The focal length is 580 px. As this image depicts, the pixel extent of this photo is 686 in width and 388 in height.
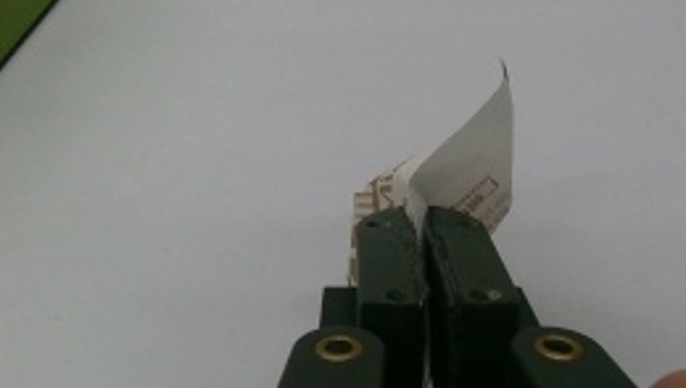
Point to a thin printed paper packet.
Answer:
(463, 167)

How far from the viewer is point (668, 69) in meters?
0.178

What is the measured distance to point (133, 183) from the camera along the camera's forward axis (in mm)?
181

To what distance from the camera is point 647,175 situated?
15.1cm

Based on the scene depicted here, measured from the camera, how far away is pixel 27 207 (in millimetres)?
181

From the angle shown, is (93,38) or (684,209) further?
(93,38)

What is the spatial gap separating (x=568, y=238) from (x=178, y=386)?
10.1 cm

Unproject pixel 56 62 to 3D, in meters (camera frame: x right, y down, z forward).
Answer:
(-0.115, -0.053, 0.239)

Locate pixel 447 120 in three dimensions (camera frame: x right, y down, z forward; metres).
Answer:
(0.033, -0.023, 0.179)

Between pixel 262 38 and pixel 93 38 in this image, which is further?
pixel 93 38

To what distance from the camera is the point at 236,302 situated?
14.4 centimetres

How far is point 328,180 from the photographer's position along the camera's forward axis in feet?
0.554

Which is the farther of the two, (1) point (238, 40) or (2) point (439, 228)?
(1) point (238, 40)

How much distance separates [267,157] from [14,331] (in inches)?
3.26

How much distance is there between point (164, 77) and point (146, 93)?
0.010 m

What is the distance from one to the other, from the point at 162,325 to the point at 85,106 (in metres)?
0.108

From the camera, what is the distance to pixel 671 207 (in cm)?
14.2

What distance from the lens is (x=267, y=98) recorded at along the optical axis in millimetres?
200
